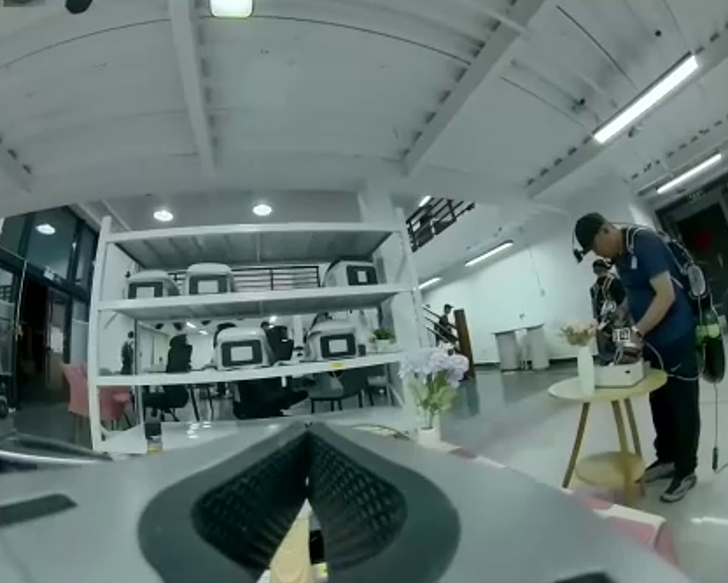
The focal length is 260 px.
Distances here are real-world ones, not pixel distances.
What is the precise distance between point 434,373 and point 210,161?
227.9 centimetres

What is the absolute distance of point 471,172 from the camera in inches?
119.32

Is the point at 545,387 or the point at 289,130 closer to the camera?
the point at 289,130

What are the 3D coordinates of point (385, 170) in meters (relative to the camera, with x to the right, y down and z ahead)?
(0.249, -1.228, 2.592)

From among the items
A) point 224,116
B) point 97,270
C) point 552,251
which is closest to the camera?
point 97,270

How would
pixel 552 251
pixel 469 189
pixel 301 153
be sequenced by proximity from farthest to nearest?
1. pixel 552 251
2. pixel 469 189
3. pixel 301 153

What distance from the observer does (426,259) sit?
18.397 ft

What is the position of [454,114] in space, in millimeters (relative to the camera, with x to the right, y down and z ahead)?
(768, -1406, 1904)

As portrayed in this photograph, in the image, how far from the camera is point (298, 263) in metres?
2.156

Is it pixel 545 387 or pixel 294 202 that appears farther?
pixel 294 202

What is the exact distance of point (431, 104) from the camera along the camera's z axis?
1994 mm

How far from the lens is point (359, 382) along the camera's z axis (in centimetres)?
218.4

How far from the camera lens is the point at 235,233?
1429mm

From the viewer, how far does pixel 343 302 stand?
1784mm

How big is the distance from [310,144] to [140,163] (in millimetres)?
1589

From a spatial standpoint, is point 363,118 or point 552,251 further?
point 552,251

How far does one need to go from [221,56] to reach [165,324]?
6.474ft

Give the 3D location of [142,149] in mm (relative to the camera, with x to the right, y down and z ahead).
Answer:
(-1837, -1256, 1610)

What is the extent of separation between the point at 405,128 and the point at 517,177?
1.922 metres

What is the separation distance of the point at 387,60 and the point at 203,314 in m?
2.206

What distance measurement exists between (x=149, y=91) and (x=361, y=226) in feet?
5.939

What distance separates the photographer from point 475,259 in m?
5.311

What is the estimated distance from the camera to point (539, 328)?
4.197 metres
